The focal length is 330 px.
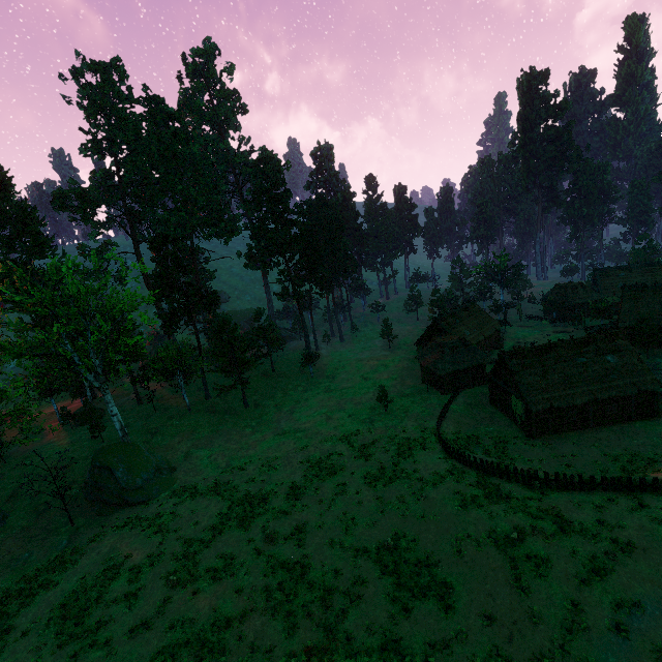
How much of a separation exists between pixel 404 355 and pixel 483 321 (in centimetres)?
1415

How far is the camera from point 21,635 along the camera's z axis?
798 inches

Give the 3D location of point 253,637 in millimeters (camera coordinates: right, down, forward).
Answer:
(-4165, 16577, 17891)

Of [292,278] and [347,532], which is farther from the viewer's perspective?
[292,278]

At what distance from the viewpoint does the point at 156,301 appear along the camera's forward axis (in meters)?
43.2

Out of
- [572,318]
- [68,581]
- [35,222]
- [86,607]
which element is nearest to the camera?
[86,607]

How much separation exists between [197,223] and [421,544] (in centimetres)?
6050

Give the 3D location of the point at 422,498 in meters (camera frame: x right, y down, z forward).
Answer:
(6.88, 12.55, 24.86)

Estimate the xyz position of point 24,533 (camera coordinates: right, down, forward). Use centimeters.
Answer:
(-2761, 1820, 2980)

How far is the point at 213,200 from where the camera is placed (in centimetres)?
5925

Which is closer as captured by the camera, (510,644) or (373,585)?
(510,644)

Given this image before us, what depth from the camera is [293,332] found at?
75.4m

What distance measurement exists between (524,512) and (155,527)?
28253 mm

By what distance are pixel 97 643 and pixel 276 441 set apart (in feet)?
72.0

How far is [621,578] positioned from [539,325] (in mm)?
54699

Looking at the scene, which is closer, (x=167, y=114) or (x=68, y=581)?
(x=68, y=581)

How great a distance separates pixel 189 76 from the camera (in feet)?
208

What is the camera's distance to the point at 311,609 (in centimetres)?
1884

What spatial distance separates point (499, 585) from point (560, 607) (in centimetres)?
273

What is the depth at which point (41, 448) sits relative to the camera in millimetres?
42531

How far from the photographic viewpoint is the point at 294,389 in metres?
52.2

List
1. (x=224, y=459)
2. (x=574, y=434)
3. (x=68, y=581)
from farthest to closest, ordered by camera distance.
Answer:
(x=224, y=459) → (x=574, y=434) → (x=68, y=581)

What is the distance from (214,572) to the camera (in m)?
22.4
